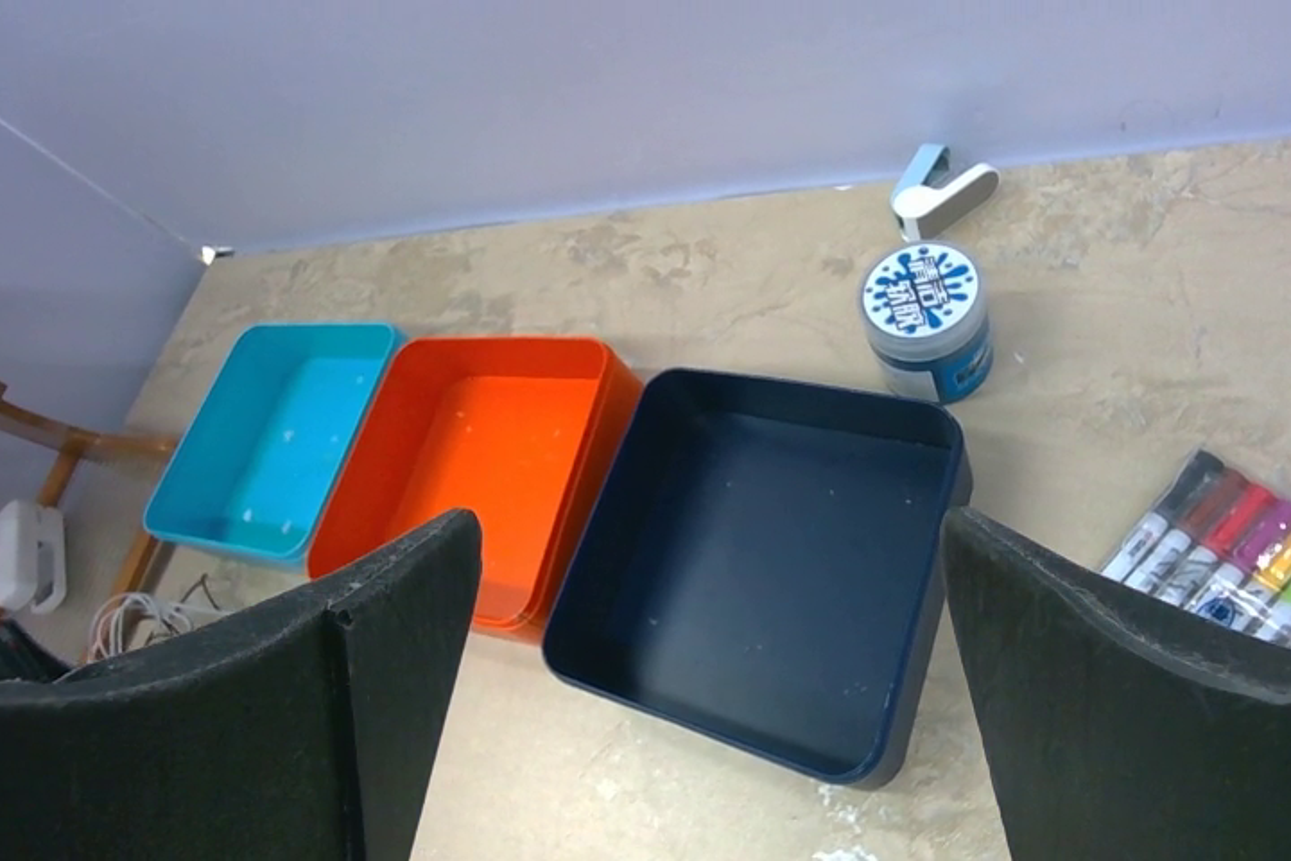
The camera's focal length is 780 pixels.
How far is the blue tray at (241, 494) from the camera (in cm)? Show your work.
Physical size: about 19.6 cm
Edges: (218, 551), (320, 323)
Size in the image = sqrt((320 - 218)^2 + (551 - 323)^2) = 250 px
Distance from the camera = focal length * physical size / size in the image = 780 * 19.6 / 250 = 61.2 cm
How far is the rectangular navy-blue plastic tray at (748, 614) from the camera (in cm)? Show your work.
Physical size: about 19.4 cm
Edges: (713, 737), (804, 384)
Size in the image = sqrt((804 - 713)^2 + (737 - 384)^2) = 365 px
Distance from the camera = focal length * physical size / size in the image = 780 * 19.4 / 365 = 41.5 cm
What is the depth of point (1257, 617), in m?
0.332
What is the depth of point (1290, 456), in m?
0.366
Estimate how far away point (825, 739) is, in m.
0.386
